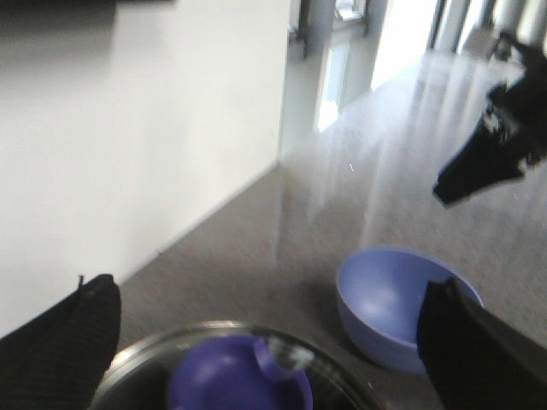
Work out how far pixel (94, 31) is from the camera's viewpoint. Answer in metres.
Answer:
0.372 metres.
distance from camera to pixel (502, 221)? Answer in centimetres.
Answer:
70.4 centimetres.
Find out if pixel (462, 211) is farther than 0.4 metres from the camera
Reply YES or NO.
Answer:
YES.
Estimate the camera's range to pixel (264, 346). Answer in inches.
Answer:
7.9 inches.
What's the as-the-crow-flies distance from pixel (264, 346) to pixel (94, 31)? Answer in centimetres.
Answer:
31.3 centimetres.
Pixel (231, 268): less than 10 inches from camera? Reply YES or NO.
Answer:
NO.
